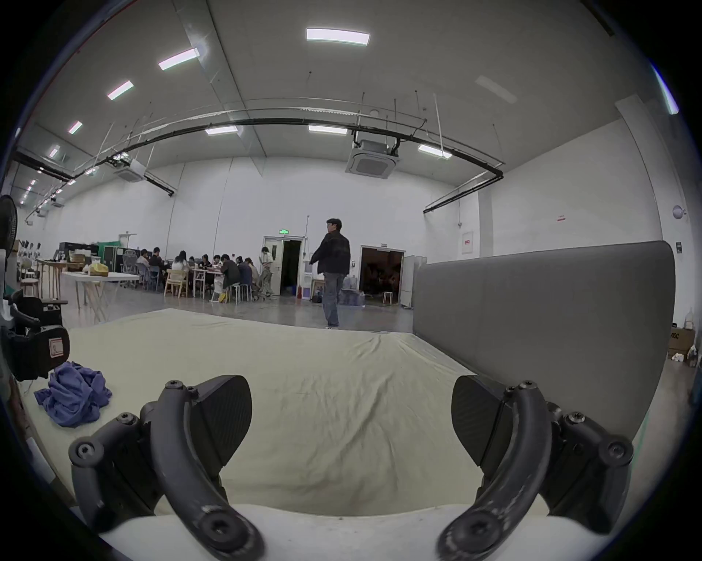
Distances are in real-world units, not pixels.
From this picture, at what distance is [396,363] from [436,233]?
8039mm

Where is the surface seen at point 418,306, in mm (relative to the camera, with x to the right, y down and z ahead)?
(478, 182, 1424)

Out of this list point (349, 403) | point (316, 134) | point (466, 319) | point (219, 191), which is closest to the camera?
point (349, 403)

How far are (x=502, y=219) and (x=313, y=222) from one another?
709.0 centimetres

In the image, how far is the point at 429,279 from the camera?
1290 millimetres

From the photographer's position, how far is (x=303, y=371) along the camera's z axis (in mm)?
742

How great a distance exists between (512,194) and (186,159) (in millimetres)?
12923

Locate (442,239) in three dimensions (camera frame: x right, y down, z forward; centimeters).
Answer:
(376.2, -169.7, 790.9)

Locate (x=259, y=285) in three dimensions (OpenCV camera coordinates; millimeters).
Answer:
(-2631, 147, 5606)

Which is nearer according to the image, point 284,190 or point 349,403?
point 349,403

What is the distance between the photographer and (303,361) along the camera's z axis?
2.736ft

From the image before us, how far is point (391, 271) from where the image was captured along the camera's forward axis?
317.07 inches

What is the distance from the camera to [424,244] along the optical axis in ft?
25.59

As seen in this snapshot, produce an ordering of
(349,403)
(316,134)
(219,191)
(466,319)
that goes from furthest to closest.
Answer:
(219,191), (316,134), (466,319), (349,403)

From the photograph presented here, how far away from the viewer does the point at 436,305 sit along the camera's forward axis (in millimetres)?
1175

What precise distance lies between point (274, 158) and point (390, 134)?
17.671 feet

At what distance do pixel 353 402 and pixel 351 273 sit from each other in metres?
6.87

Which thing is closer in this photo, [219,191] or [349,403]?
[349,403]

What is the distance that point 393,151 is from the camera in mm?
3641

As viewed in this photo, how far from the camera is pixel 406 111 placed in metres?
4.11

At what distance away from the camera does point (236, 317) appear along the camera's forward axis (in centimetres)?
336.8

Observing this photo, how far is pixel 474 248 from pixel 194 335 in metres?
8.46

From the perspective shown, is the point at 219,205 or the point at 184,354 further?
the point at 219,205
